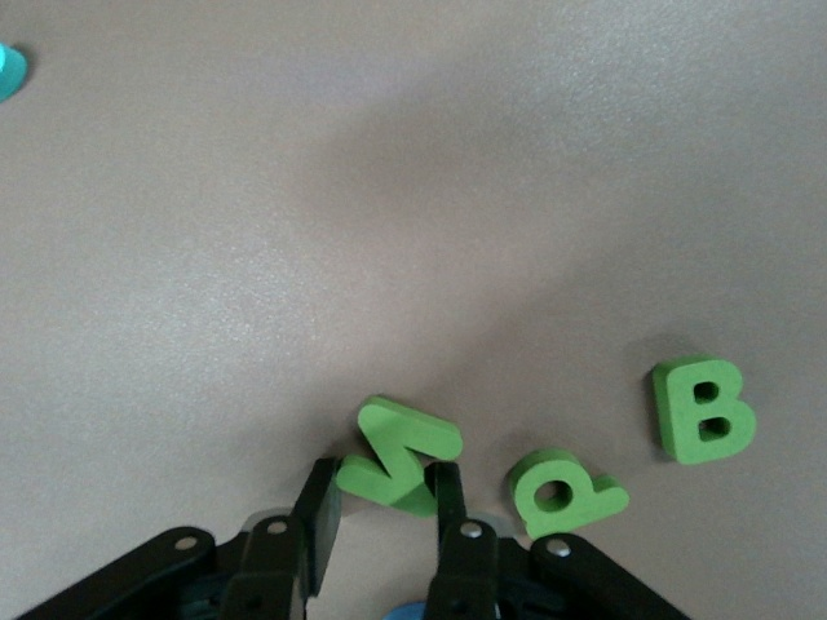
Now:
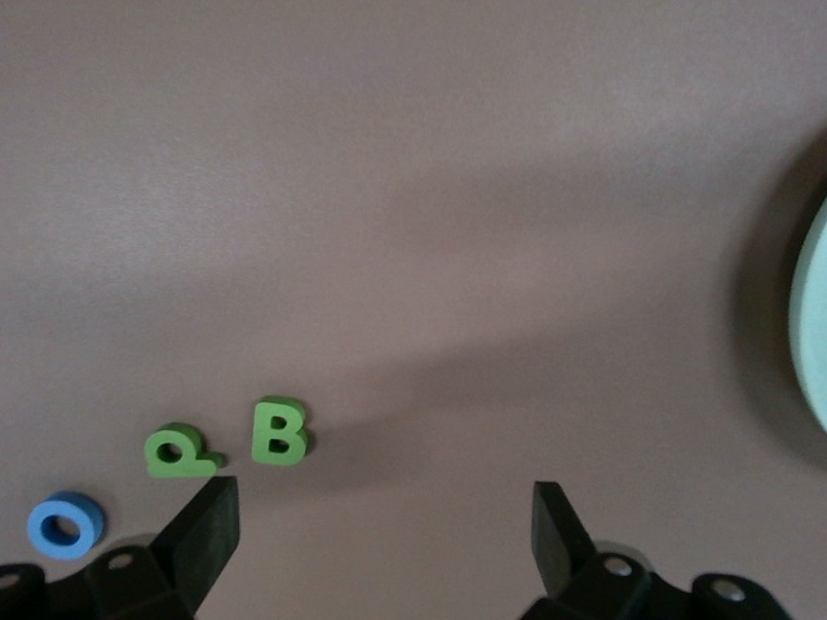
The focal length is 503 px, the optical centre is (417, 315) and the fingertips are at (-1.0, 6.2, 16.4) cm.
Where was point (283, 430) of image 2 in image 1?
[716, 401]
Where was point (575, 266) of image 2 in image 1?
out of view
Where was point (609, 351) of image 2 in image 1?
out of view
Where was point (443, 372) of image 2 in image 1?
out of view
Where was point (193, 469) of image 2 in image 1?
[594, 509]
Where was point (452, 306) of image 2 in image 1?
out of view
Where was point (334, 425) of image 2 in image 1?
[774, 376]
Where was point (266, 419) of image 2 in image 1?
[686, 391]
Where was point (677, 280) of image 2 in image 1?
out of view
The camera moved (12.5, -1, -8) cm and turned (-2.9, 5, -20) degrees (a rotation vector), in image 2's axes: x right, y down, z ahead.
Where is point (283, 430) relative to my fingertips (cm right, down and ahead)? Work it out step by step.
In image 1: (716, 401)
Lens distortion: small
Without the rotation = (716, 401) rotated by (2.9, -5, 20) degrees = (617, 457)
Shift in x = 617 - 283 = 334 px
Pixels from centre = 617 - 417 = 200 px
Depth = (focal length * move right - pixels from centre * move ahead) / shift = (503 * 12.5 - 200 * (-8)) / 334 = (6287.5 - (-1600)) / 334 = 7887.5 / 334 = 23.6 cm
Right of the camera = (x - centre x) * depth / focal length = (283 - 417) * 23.6 / 503 = -6.3 cm
Down from the camera = (y - centre y) * depth / focal length = (430 - 315) * 23.6 / 503 = 5.4 cm
Offset = (right, down, depth) - fingertips = (-6.3, 5.4, 23.6) - (-1.0, 6.2, 16.4) = (-5.3, -0.8, 7.2) cm
Between the fingers? no
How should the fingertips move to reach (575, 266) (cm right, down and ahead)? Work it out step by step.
In image 1: out of view, so can't triangulate
Depth ~ 22.9 cm
Right of the camera = (x - centre x) * depth / focal length = (575 - 417) * 22.9 / 503 = 7.2 cm
Down from the camera = (y - centre y) * depth / focal length = (266 - 315) * 22.9 / 503 = -2.2 cm
Offset = (right, down, depth) - fingertips = (7.2, -2.2, 22.9) - (-1.0, 6.2, 16.4) = (8.2, -8.4, 6.5) cm
Between the fingers? no
